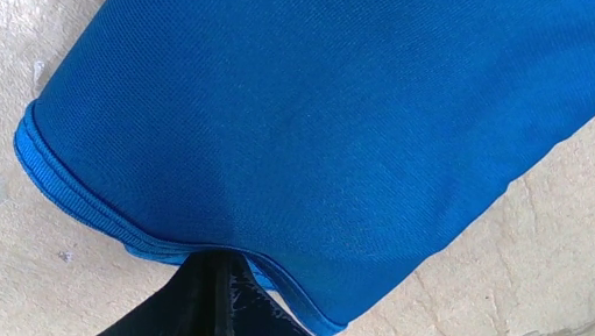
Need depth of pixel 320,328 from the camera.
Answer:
The camera is 5.9 in from pixel 320,328.
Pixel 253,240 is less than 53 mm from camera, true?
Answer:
Nope.
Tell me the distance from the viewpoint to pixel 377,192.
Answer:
That's 5.0 in.
